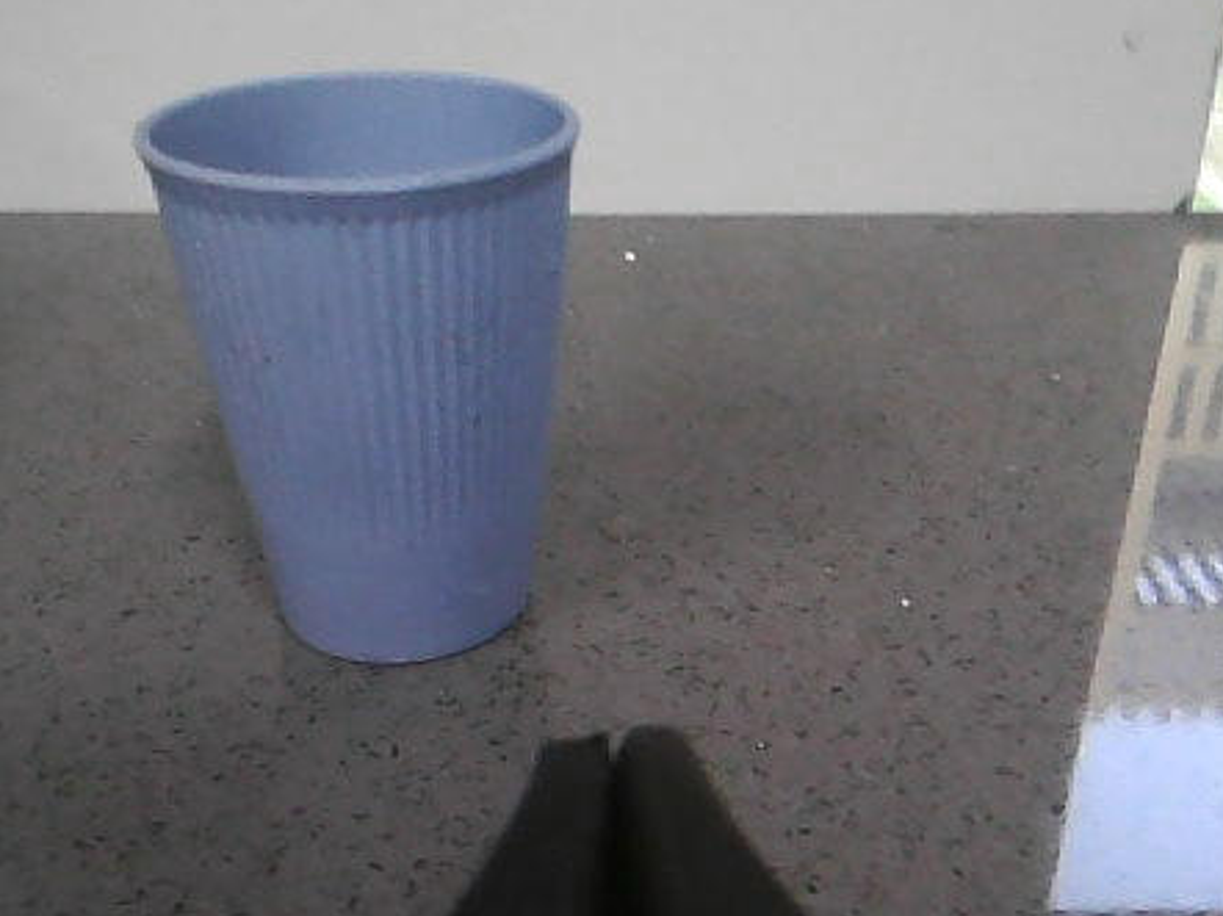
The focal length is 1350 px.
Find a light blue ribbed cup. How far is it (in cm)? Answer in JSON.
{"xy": [369, 225], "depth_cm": 22.7}
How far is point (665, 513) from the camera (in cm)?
34.3
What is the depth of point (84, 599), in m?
0.31
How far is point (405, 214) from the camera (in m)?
0.23
